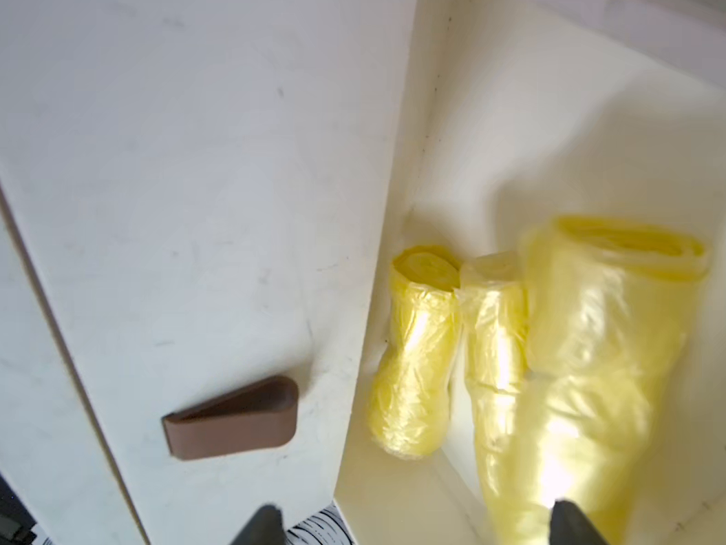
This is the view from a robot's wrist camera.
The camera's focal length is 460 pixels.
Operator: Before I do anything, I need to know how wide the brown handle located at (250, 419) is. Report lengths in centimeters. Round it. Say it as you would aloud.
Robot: Two centimetres.
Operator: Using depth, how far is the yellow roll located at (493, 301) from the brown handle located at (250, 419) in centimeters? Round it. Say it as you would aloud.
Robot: Eight centimetres.
